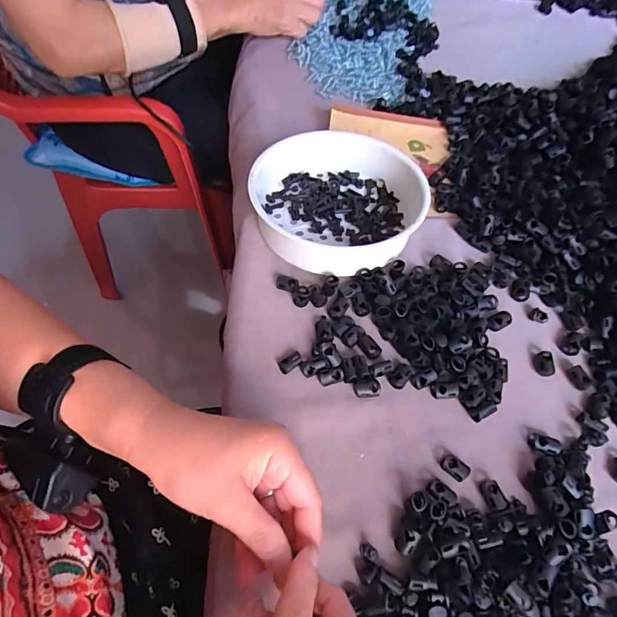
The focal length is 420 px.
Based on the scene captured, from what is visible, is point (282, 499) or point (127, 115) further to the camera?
point (127, 115)

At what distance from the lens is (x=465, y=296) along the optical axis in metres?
0.37

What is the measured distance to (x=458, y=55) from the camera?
1.943ft

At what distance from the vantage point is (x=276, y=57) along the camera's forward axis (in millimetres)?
597

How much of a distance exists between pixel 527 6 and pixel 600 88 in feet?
0.98

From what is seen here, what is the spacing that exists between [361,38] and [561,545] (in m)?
0.61

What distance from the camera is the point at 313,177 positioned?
1.496ft

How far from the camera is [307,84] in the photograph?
56.5cm

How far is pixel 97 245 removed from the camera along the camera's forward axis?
0.84 meters

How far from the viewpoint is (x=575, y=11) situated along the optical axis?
2.231ft

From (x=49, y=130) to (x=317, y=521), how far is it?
76.2cm

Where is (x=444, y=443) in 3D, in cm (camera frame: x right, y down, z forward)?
(10.5, 10.6, 32.2)

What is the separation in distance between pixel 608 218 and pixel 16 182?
1.40 meters

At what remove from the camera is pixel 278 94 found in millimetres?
567

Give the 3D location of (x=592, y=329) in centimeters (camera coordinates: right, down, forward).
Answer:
(24.8, 2.0, 37.3)

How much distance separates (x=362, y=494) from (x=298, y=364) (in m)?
0.11

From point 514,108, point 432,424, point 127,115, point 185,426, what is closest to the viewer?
point 185,426

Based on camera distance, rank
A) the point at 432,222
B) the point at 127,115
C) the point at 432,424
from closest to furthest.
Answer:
the point at 432,424
the point at 432,222
the point at 127,115

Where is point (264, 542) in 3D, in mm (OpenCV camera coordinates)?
(-26, 135, 229)

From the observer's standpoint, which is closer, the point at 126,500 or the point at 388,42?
the point at 126,500

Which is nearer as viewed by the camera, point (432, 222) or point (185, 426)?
point (185, 426)

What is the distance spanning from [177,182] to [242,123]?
22.0cm

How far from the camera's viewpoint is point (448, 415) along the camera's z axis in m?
0.33
